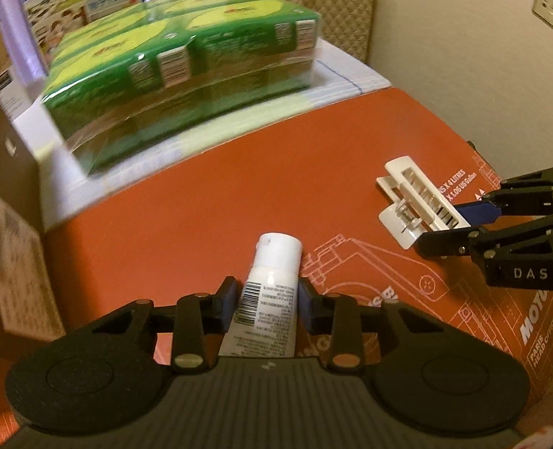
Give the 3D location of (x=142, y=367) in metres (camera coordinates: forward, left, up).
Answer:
(0.054, 0.033, -0.035)

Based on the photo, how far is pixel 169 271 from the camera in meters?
0.174

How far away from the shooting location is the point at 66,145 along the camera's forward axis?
166 mm

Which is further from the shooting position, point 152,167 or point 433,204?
point 152,167

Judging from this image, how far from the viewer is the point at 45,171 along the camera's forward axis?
0.212m

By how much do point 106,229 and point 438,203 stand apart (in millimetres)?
263

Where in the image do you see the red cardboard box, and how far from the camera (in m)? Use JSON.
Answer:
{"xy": [239, 192], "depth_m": 0.210}

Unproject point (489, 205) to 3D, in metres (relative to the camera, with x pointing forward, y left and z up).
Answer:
(0.155, -0.160, 0.013)

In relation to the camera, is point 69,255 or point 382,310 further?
point 69,255

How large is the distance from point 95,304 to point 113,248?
0.153 ft

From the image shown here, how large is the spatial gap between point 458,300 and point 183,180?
9.57 inches

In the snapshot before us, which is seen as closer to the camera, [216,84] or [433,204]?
[433,204]

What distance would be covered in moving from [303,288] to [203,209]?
4.28 inches

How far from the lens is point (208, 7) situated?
0.211m

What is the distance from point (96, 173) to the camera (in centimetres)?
21.1

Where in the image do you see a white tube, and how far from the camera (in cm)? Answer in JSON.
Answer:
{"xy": [270, 277], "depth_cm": 14.5}

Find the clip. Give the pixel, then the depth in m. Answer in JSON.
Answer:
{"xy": [417, 202], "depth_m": 0.180}

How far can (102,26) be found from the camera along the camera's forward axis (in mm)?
203

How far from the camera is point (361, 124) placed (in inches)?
10.29

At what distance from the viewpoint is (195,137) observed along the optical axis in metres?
0.235
